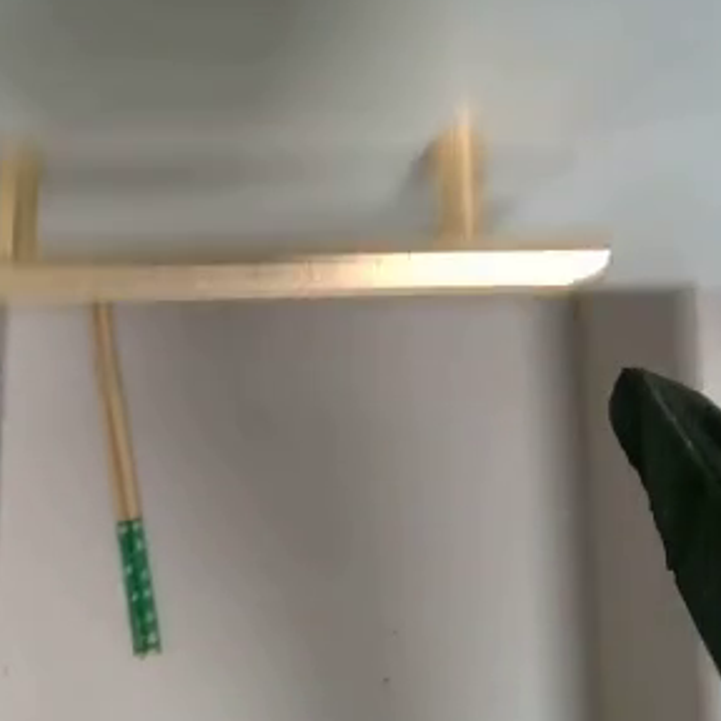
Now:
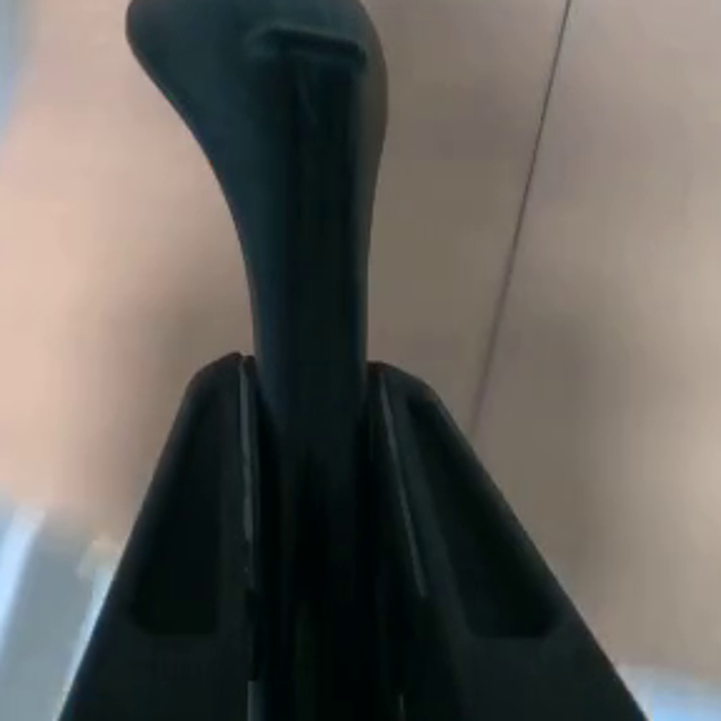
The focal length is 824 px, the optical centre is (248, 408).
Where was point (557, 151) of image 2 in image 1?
out of view
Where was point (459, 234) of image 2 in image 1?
out of view
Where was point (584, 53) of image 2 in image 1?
out of view
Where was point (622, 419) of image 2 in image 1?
out of view
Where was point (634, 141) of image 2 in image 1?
out of view
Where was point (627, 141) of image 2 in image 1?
out of view
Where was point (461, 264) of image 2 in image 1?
out of view
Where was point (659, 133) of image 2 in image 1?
out of view
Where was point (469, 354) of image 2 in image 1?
out of view
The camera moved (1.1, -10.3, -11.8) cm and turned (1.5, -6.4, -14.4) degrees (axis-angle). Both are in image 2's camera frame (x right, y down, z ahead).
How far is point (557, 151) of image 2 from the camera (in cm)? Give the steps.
Same point in image 1: out of view, so can't triangulate
Estimated depth ≈ 20.3 cm
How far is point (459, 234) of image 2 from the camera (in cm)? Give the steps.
Same point in image 1: out of view, so can't triangulate
Estimated depth ≈ 19.9 cm
